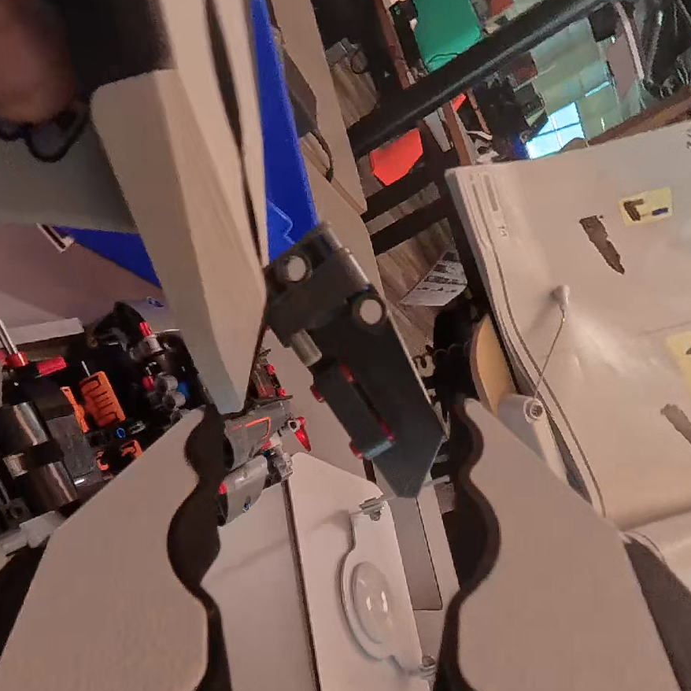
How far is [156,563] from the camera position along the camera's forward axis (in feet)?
0.270

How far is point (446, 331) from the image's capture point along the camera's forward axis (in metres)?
2.537

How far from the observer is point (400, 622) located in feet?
1.623

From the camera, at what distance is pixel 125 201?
124 millimetres
